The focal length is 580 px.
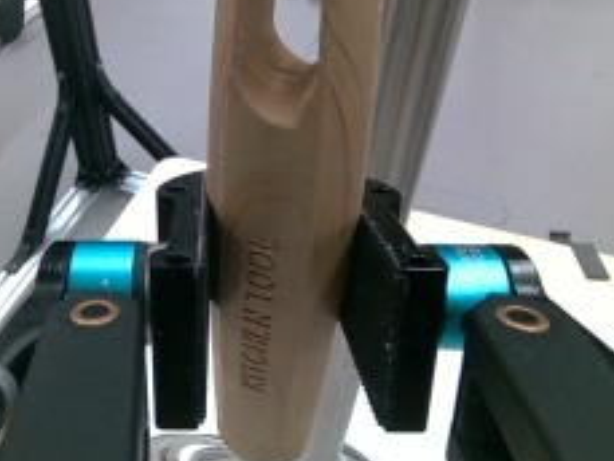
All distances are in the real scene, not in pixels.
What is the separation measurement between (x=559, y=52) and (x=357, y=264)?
2312 mm

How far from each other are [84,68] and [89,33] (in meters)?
0.078

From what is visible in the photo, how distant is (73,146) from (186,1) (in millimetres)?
1131

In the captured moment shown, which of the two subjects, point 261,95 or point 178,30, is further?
point 178,30

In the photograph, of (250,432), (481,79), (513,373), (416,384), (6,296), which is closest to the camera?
(513,373)

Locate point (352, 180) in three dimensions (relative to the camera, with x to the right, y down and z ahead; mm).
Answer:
(7, -8, 91)

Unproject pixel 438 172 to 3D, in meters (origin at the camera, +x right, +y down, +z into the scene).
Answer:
(0.346, -0.158, 1.635)

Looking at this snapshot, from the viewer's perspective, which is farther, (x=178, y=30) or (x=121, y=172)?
(x=178, y=30)

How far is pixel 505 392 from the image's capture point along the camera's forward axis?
67 millimetres

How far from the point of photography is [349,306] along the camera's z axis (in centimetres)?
10.0

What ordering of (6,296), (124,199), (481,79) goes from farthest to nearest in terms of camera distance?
(481,79), (124,199), (6,296)

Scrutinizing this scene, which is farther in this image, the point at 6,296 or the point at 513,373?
the point at 6,296

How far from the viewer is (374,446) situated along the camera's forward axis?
0.440 meters

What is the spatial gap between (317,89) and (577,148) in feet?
6.067

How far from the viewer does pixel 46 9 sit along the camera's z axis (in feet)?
3.674

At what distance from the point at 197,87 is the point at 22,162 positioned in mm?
598

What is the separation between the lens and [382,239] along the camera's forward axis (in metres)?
0.087

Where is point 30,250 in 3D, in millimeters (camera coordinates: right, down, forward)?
(-647, 49, 1290)

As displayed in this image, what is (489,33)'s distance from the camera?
2.212 meters

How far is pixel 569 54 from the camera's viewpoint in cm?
214.0

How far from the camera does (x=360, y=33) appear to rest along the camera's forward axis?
3.14 inches

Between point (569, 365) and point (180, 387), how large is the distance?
0.162ft

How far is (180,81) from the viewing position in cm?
184.9
